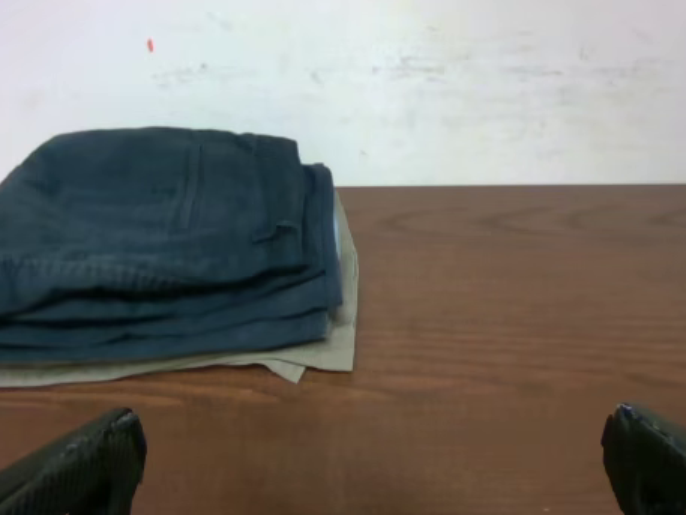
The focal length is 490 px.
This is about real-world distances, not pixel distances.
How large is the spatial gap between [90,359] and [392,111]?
40.4 centimetres

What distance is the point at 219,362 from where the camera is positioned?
0.335 meters

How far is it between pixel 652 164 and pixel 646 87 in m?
0.100

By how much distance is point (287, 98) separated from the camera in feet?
1.833

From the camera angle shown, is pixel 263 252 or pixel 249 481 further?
pixel 263 252

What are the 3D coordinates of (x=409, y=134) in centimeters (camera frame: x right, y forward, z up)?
(7.9, 57.7, 14.6)

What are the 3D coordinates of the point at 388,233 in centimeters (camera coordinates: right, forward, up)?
(4.7, 50.8, 2.5)

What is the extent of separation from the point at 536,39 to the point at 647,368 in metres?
0.373

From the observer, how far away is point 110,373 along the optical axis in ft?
1.104

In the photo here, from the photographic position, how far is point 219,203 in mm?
402

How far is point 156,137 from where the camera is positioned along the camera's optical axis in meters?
0.465

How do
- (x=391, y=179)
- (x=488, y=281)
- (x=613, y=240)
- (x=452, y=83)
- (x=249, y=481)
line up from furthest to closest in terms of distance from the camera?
(x=391, y=179), (x=452, y=83), (x=613, y=240), (x=488, y=281), (x=249, y=481)

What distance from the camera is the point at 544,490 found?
25.9 cm

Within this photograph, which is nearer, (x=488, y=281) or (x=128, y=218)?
(x=128, y=218)

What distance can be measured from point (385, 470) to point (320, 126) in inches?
16.13

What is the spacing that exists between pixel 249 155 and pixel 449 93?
0.249m

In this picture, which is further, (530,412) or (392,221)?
(392,221)

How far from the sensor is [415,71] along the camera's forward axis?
1.779 ft

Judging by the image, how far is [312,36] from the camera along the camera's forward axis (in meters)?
0.527

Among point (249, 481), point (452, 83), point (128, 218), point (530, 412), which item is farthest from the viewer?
point (452, 83)

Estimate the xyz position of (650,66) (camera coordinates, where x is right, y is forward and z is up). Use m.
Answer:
(0.354, 0.534, 0.220)

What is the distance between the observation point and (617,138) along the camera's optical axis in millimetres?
575

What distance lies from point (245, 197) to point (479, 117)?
0.311 m
